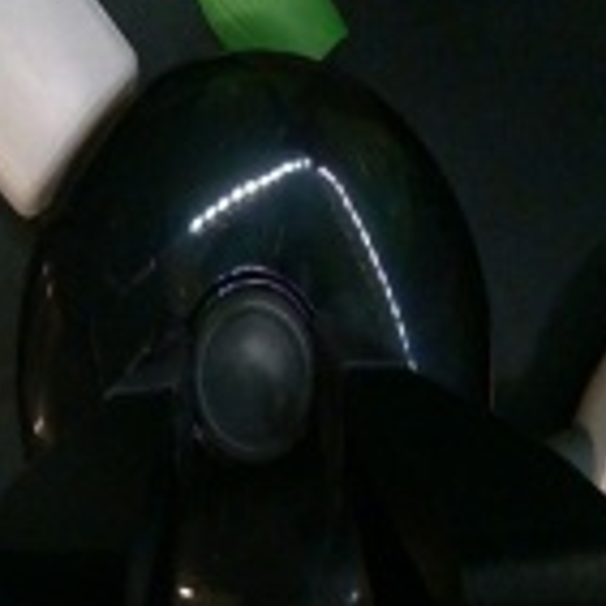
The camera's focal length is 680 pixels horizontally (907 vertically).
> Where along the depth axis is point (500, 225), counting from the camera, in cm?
Around 22.0 centimetres.
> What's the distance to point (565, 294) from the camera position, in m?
Around 0.229 metres.
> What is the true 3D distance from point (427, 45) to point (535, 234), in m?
Around 0.057 metres.
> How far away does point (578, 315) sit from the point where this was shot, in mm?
Around 230 millimetres.
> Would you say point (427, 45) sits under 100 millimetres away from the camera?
No.
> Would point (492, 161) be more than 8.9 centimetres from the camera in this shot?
Yes.
